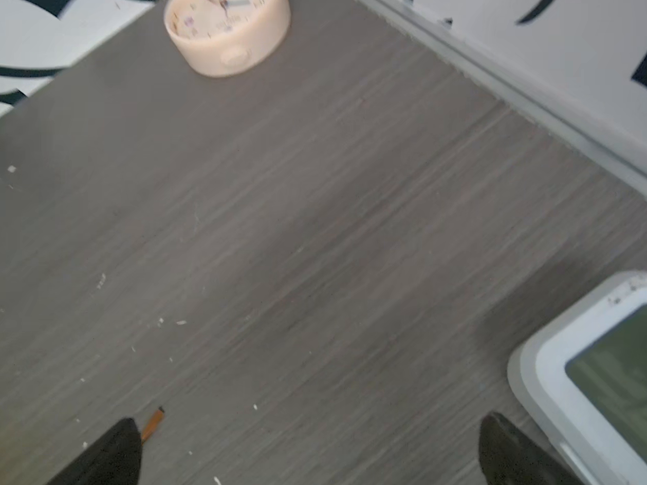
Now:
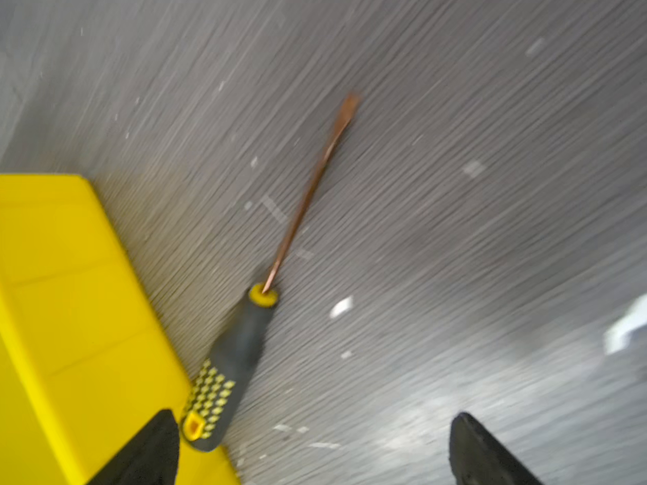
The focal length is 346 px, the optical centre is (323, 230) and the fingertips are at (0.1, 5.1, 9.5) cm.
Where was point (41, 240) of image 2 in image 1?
out of view
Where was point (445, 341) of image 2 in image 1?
out of view
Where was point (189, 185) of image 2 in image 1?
[28, 455]
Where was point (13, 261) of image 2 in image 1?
out of view
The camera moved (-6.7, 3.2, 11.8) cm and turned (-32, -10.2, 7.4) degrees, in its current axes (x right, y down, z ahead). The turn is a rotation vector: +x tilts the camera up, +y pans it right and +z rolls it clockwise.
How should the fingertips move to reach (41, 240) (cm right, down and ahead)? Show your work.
Same point in image 1: out of view, so can't triangulate
Depth by eye ≈ 19.0 cm
Right of the camera = (x - centre x) · depth / focal length = (41 - 323) · 19.0 / 346 = -15.5 cm
Down from the camera = (y - centre y) · depth / focal length = (240 - 230) · 19.0 / 346 = 0.5 cm
Offset = (right, down, depth) - fingertips = (-15.5, 0.5, 19.0) - (0.1, 5.1, 9.5) = (-15.6, -4.6, 9.5) cm
Between the fingers? no
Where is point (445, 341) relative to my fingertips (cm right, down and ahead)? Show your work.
Same point in image 1: out of view, so can't triangulate
Depth by eye ≈ 14.6 cm
Right of the camera ≈ 5.1 cm
Down from the camera ≈ 4.4 cm
Offset = (right, down, depth) - fingertips = (5.1, 4.4, 14.6) - (0.1, 5.1, 9.5) = (5.0, -0.7, 5.1) cm
Between the fingers? no
